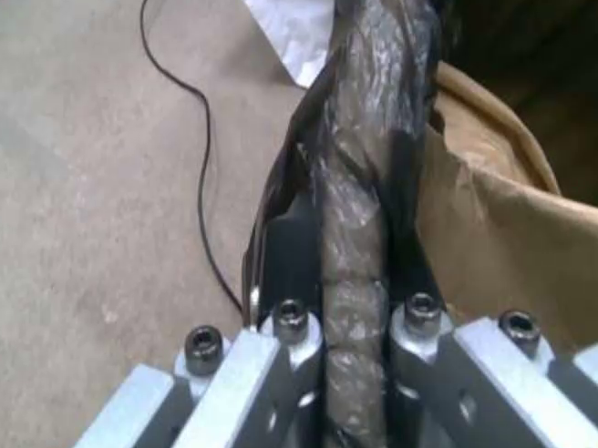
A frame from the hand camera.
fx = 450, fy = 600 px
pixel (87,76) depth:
1.00 meters.
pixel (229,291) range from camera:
0.66 meters.
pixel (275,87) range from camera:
0.89 meters.
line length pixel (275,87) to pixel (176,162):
0.23 meters.
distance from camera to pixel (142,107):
0.91 meters.
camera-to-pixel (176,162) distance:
0.81 meters.
